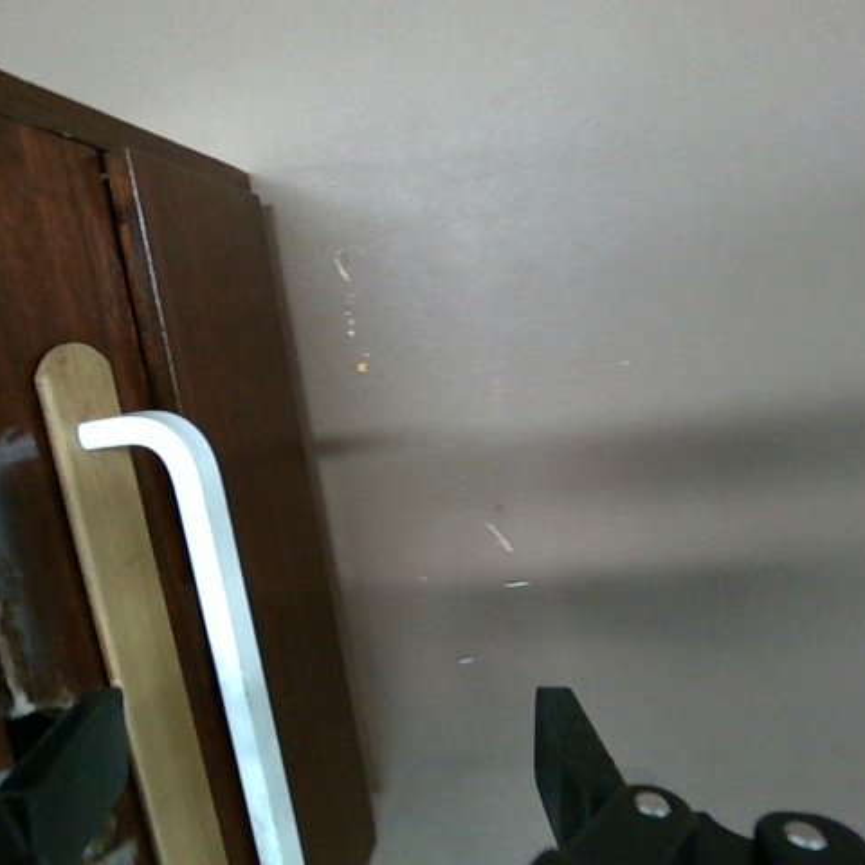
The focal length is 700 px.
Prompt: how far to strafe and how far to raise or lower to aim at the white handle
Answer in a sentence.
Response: For the TCP to aim directly at the white handle, the required in-plane correction is 42 millimetres left and 63 millimetres up.

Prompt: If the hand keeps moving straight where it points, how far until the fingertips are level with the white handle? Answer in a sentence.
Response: Projected onto the approach axis, the distance from the fingertips to the white handle comes to 16 millimetres.

